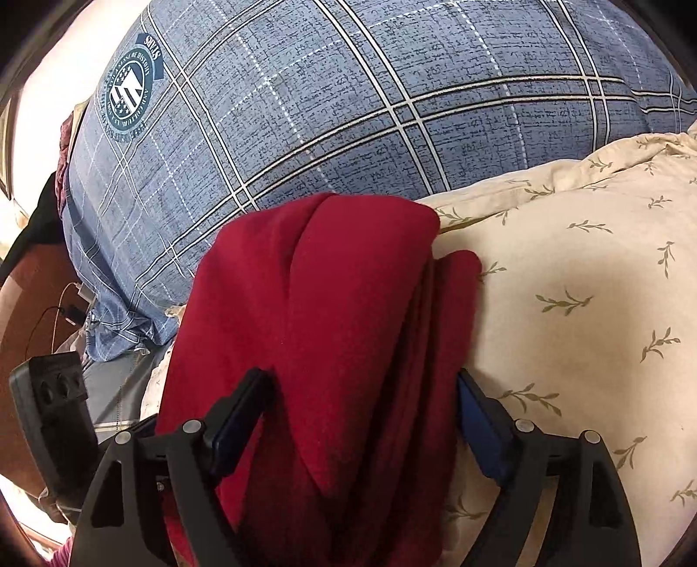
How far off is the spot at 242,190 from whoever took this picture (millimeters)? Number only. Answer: 215
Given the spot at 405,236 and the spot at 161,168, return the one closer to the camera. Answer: spot at 405,236
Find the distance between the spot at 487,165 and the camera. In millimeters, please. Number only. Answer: 164
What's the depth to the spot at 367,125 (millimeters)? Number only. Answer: 163
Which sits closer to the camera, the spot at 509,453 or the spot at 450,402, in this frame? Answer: spot at 509,453
